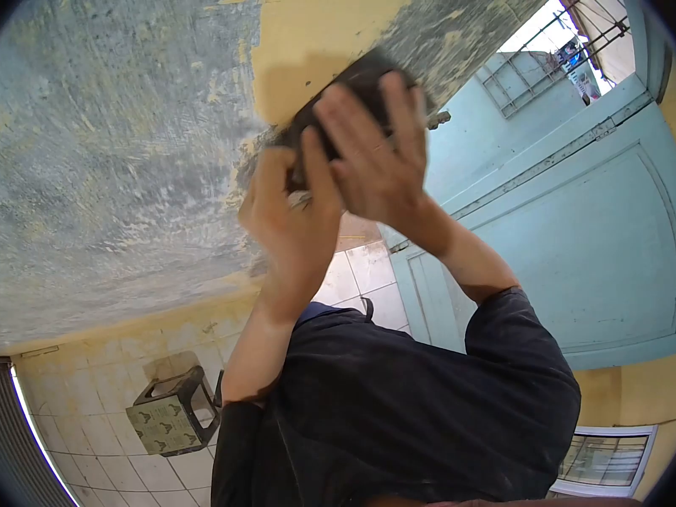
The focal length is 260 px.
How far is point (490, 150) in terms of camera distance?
1026 mm

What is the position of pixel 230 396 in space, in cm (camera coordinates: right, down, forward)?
(-14.5, 19.5, 29.4)

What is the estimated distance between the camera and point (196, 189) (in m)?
0.228

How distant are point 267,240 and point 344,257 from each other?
145.9cm

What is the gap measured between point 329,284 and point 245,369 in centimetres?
132.2

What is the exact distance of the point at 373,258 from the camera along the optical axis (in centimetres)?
173.2

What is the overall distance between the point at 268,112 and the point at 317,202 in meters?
0.082

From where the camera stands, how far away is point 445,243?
310 millimetres

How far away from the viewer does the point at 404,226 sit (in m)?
0.286

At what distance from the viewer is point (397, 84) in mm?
165

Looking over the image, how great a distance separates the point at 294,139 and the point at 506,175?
3.453 feet

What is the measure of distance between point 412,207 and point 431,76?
0.139m

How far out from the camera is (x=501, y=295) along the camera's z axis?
33.2 centimetres

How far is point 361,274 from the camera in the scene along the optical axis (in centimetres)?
167.8

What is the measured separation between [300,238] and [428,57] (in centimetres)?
17.9

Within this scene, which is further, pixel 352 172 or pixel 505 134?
pixel 505 134

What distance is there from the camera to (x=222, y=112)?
0.149 meters

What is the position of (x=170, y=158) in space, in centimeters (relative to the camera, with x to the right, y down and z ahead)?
(-13.3, -7.7, 16.7)

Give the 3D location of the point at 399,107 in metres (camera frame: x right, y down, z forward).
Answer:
(0.049, -0.114, 0.178)
